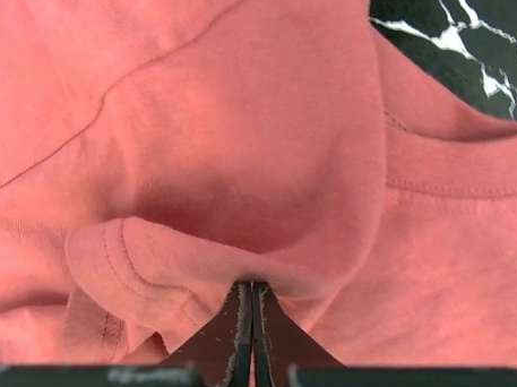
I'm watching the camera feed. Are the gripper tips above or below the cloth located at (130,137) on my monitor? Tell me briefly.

In the picture, the gripper tips are below the cloth located at (130,137).

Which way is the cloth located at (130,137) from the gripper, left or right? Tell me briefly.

Confirmed: left.

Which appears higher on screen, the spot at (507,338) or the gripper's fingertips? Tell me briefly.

The gripper's fingertips are higher in the shot.

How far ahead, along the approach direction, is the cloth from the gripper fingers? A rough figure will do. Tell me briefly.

4 cm forward.

